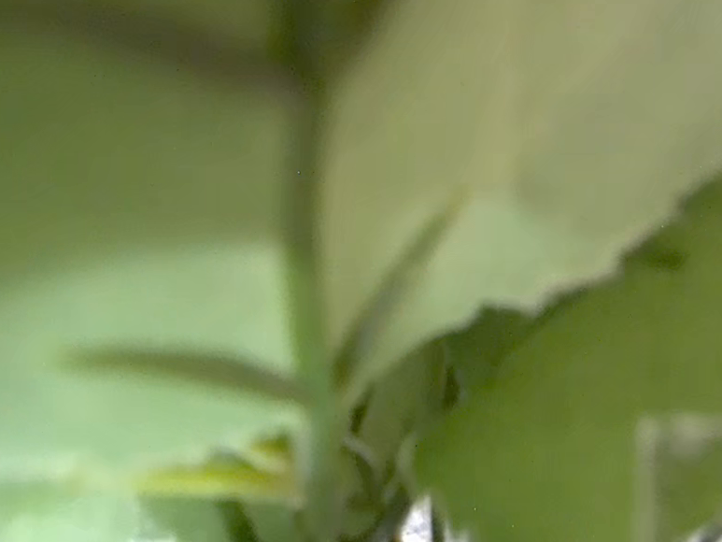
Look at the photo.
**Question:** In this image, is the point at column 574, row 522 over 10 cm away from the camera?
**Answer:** No

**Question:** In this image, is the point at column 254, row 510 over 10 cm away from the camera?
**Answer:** No

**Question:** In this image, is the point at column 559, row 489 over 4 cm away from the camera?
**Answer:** Yes

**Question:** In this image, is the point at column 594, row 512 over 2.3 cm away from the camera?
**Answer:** Yes

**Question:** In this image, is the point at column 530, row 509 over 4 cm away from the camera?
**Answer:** Yes

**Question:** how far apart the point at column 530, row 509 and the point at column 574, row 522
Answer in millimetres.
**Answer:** 4

